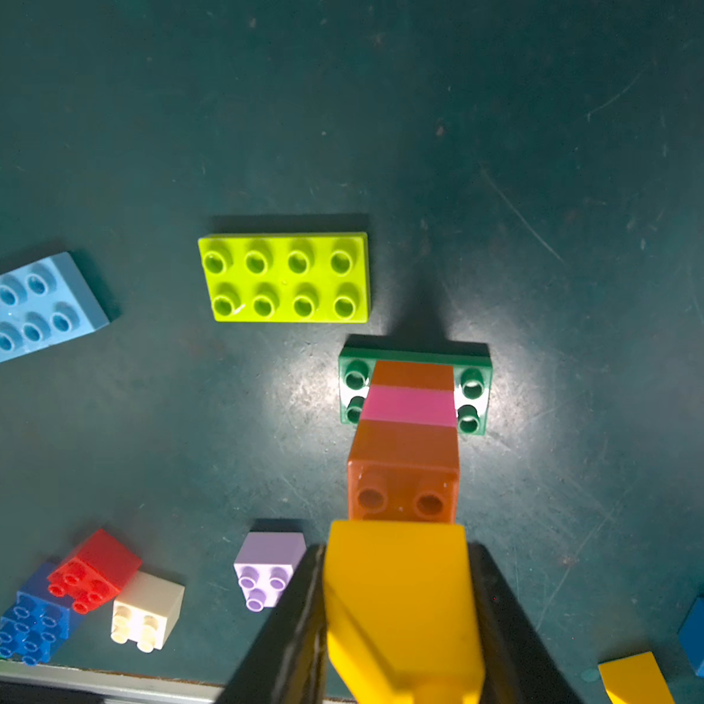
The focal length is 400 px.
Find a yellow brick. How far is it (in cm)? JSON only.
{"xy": [403, 629], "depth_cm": 7.4}
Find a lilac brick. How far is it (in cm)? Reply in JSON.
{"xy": [270, 553], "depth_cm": 21.2}
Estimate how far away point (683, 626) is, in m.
0.22
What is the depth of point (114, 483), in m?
0.22
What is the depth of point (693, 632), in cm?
21.0
